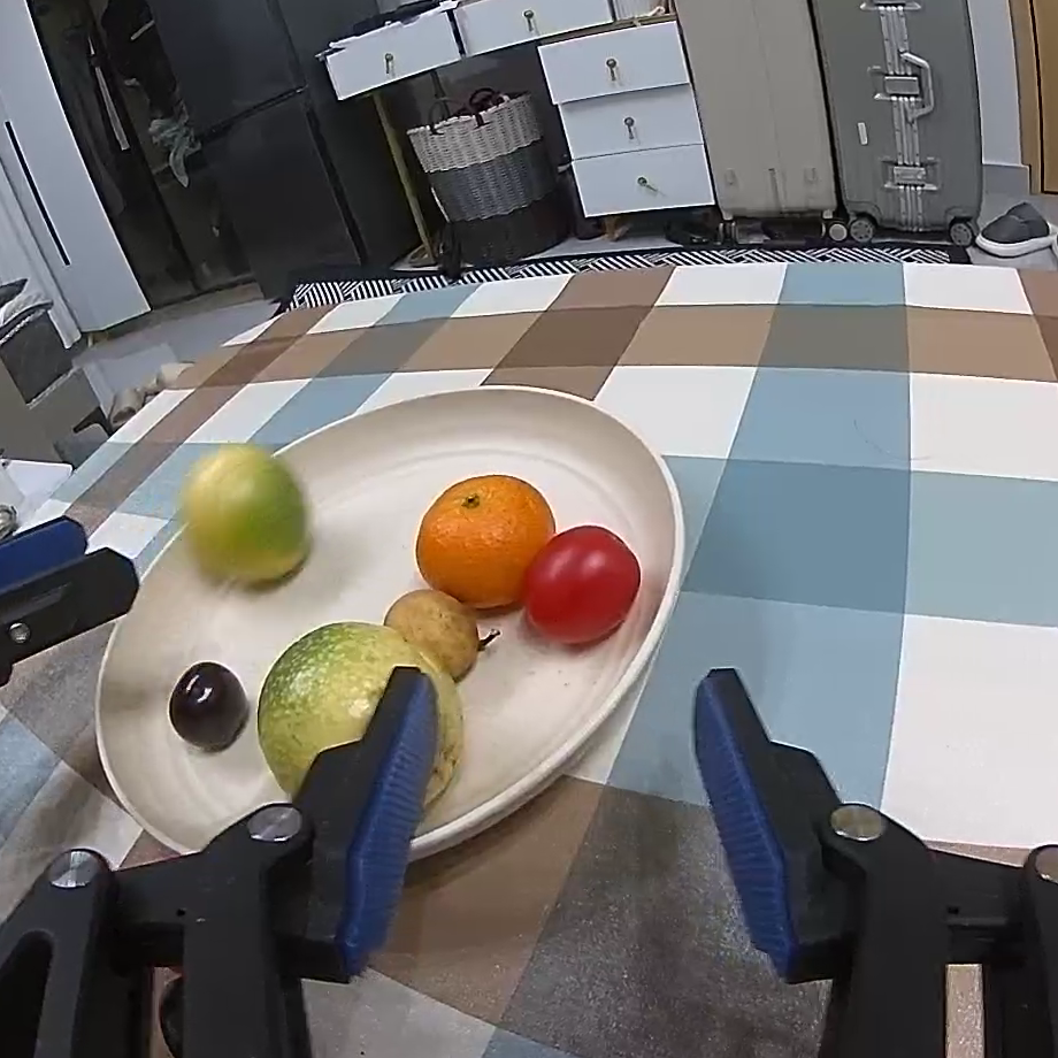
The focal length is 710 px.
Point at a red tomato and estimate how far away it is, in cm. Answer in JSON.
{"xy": [581, 582], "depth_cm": 18.0}
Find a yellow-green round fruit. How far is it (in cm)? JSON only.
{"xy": [247, 516], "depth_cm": 22.3}
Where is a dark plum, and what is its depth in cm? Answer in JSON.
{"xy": [207, 706], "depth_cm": 18.0}
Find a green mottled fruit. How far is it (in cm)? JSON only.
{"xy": [331, 700], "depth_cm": 13.6}
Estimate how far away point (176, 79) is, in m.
1.717
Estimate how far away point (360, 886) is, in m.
0.068
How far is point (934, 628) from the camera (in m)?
0.170
